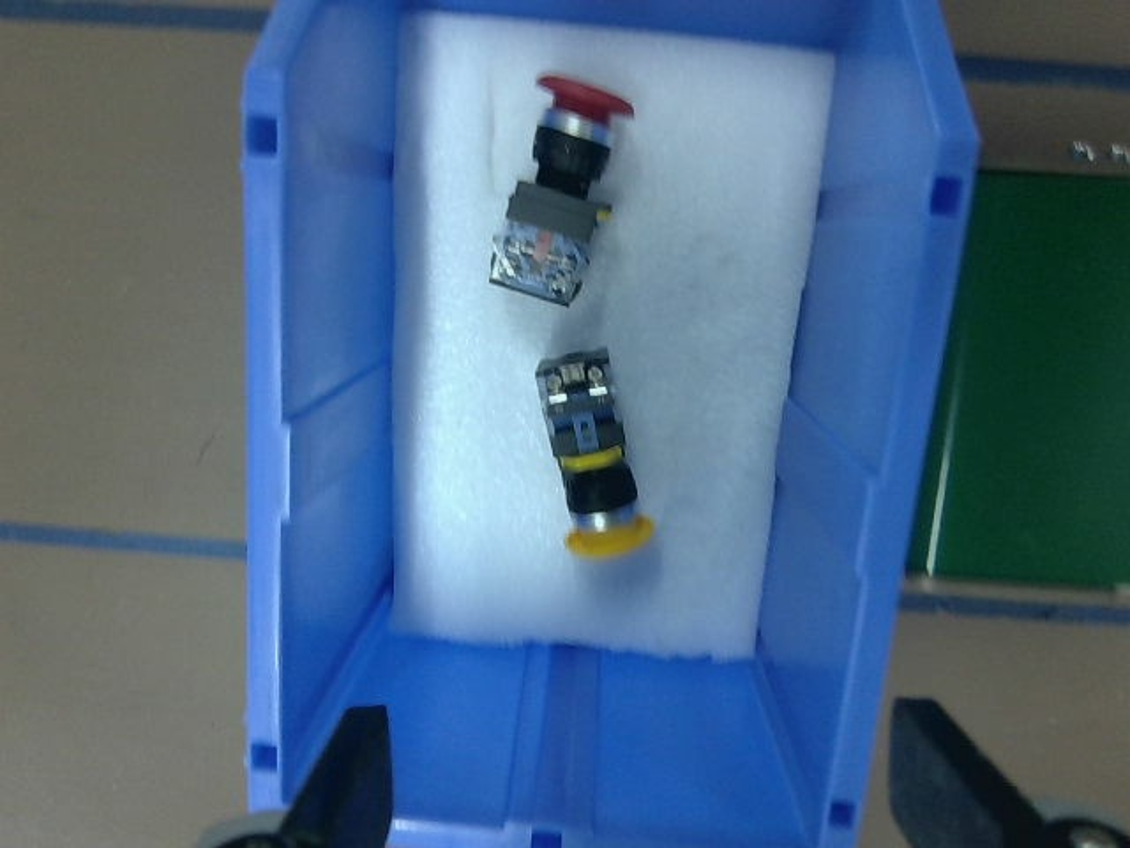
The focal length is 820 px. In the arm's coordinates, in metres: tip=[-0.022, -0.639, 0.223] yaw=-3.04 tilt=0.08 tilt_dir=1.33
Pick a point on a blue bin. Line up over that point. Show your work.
Blue bin: at (535, 746)
Where the gripper would land: (615, 492)
Offset right in the image ≈ -0.031 m
Offset up in the image ≈ -0.088 m
Image right, in the arm's axes = (cos(yaw), sin(yaw)) = (cos(-3.04), sin(-3.04)) = (-0.995, -0.101)
Image up, in the arm's axes = (-sin(yaw), cos(yaw)) = (0.101, -0.995)
Move = offset right * image right + offset up * image up = -0.031 * (-0.995, -0.101) + (-0.088) * (0.101, -0.995) = (0.022, 0.091) m
Goal = tip + move = (-0.022, -0.639) + (0.022, 0.091) = (0.000, -0.548) m
Length of the move = sqrt(0.022^2 + 0.091^2) = 0.094 m
Already lined up (within 0.02 m)? 0.094 >= 0.02, so no
